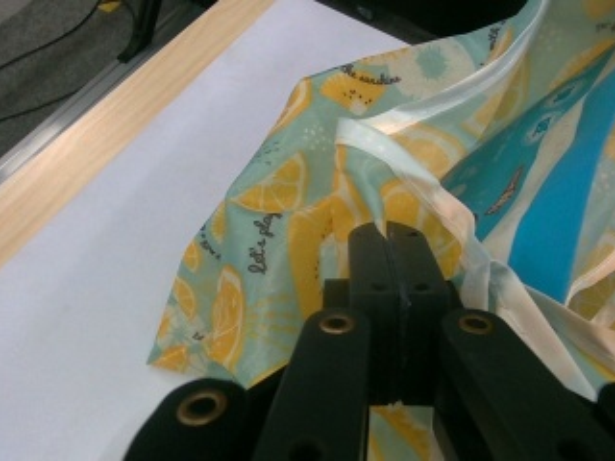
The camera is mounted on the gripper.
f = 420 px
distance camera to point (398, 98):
18.0 cm.
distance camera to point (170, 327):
28.7 cm.
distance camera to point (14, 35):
129.4 cm.
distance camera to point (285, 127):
17.0 cm.
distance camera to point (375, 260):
9.4 cm.
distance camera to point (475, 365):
5.9 cm.
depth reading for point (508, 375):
5.7 cm.
